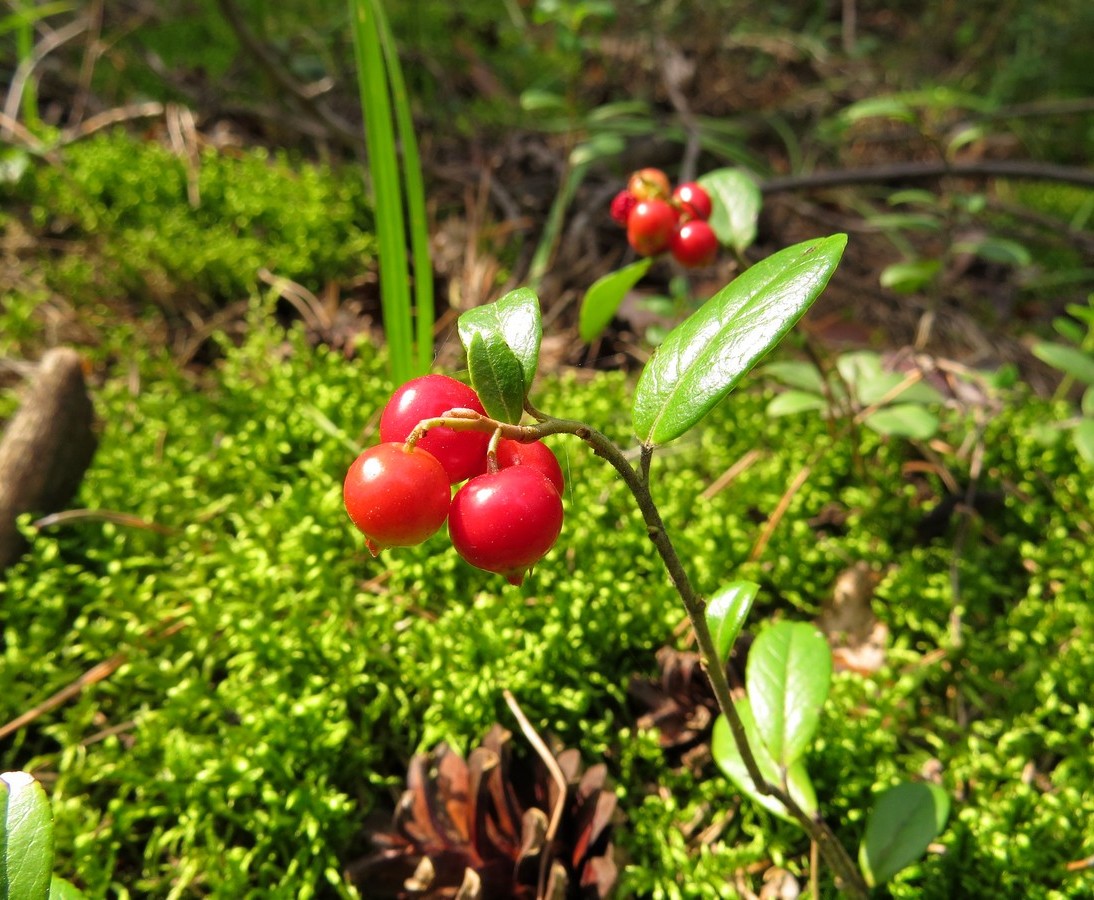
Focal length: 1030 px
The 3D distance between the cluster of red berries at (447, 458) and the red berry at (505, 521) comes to 0.9 centimetres.
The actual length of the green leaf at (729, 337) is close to 2.3 centimetres.
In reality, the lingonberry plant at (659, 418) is 4.0 centimetres wide.
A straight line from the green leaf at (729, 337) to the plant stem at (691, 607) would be 2.3 centimetres long.
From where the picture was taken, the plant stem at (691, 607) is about 8.9 centimetres away.
